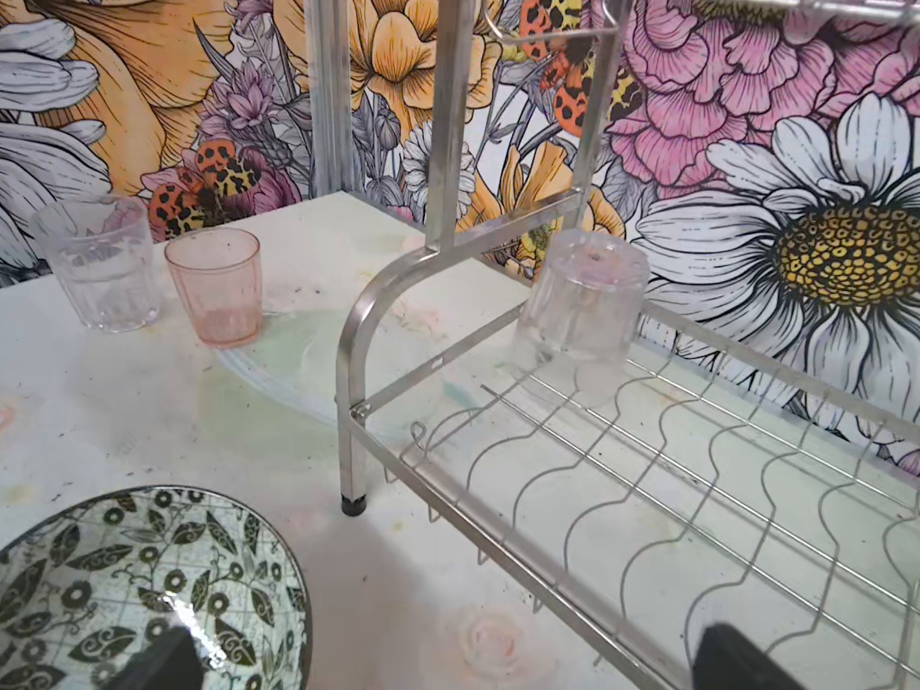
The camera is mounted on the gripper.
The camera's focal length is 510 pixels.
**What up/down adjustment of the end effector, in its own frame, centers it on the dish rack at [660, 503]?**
The up/down offset of the dish rack at [660, 503] from the tool axis, in the gripper frame, is 15.4 cm down.

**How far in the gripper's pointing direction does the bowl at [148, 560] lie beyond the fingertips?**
9.8 cm ahead.

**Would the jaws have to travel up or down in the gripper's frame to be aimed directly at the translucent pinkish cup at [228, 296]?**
In the gripper frame, pointing straight at the translucent pinkish cup at [228, 296] requires the gripper to move down.

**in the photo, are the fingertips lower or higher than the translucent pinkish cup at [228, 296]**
The fingertips are lower in the photo.

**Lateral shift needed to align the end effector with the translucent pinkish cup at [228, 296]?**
For the translucent pinkish cup at [228, 296]: 17.4 cm to the left.

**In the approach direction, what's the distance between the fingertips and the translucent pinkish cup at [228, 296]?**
33.3 cm from the fingertips.

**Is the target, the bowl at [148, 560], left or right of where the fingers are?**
From what I can see, left.

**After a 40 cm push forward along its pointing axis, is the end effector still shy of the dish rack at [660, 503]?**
No

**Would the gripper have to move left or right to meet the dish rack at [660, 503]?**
Easy: right.

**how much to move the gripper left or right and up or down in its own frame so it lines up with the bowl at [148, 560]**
The alignment correction needed for the bowl at [148, 560] in the gripper frame is 12.5 cm to the left and 7.8 cm down.

